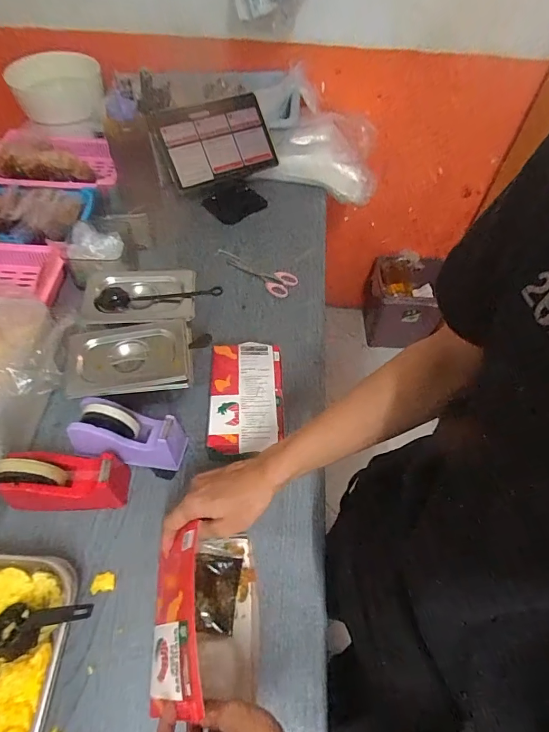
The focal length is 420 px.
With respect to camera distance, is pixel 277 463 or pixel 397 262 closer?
pixel 277 463

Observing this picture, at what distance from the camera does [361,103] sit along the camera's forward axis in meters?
1.151

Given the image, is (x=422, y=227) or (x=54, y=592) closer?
(x=54, y=592)

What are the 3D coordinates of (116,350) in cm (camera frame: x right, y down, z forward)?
(-23.9, -2.3, 63.9)

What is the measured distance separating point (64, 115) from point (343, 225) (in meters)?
0.908

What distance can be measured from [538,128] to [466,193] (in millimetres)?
242

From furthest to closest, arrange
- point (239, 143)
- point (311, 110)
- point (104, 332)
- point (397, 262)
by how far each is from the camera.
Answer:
1. point (397, 262)
2. point (311, 110)
3. point (239, 143)
4. point (104, 332)

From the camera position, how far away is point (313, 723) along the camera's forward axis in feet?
1.614

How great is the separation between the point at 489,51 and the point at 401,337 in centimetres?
100.9

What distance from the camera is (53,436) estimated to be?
2.197ft

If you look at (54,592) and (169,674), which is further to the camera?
(54,592)

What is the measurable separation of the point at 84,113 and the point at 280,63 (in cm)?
55.0

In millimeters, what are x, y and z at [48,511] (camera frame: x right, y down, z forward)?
(-323, 208, 603)

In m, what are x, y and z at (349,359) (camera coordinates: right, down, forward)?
(0.327, -0.029, 1.845)

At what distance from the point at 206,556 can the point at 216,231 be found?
27.33 inches

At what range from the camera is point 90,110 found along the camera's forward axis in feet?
3.703

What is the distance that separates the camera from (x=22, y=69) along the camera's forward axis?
3.255 feet

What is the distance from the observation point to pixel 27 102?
1.054 m

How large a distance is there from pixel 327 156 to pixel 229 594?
1.010m

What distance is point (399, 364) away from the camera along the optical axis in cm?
44.7

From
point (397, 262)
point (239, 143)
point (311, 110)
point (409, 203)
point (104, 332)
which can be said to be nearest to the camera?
point (104, 332)

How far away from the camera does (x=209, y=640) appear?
0.496 m

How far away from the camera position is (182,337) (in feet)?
2.138
